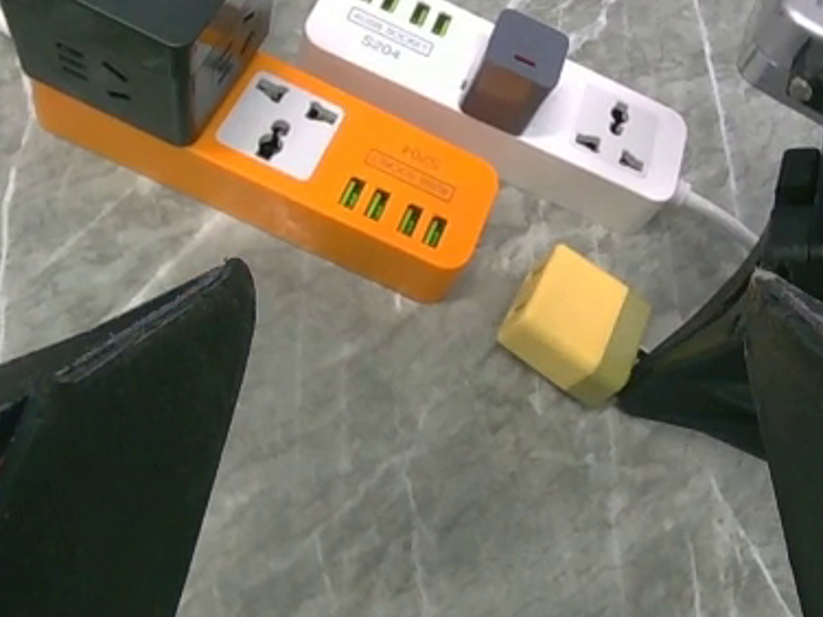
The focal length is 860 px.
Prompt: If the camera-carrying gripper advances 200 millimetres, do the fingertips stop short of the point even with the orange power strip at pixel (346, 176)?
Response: No.

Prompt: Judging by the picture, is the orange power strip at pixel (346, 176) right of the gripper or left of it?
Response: left

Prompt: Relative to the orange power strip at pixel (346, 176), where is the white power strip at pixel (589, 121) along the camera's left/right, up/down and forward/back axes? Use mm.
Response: right 87, up 23 and forward 51

